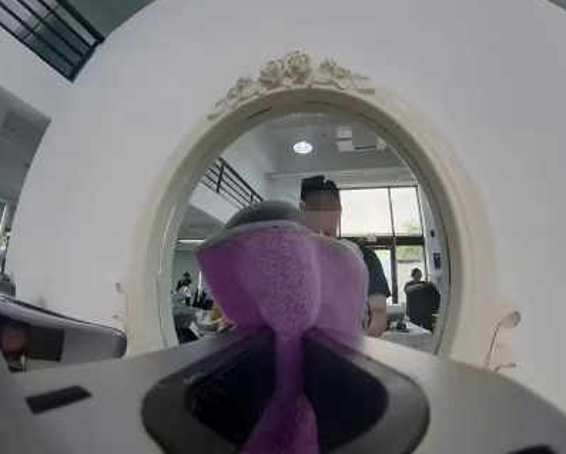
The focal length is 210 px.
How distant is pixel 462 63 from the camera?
0.26 metres

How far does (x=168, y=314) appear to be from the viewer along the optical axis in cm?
35.8

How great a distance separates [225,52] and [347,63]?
32.8 centimetres

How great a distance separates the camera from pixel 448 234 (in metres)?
0.22

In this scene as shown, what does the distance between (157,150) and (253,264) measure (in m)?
0.44

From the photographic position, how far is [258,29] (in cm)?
44.2

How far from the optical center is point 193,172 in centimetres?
40.1

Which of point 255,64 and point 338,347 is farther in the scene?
point 255,64

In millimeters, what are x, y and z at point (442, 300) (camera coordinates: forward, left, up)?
(214, -190, -88)

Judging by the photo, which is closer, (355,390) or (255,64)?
(355,390)

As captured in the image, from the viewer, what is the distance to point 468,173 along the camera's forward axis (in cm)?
21.8

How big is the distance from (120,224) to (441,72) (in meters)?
0.68

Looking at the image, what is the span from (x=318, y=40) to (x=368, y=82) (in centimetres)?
17.9

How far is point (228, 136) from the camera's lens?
1.338 ft

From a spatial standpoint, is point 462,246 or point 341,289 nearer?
point 341,289

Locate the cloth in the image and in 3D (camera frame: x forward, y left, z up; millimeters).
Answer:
[283,290], at (105, 0, -32)

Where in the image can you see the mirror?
[398, 216]

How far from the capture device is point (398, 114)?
10.48 inches

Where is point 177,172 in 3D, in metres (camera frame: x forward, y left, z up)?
(0.372, 0.197, 0.102)
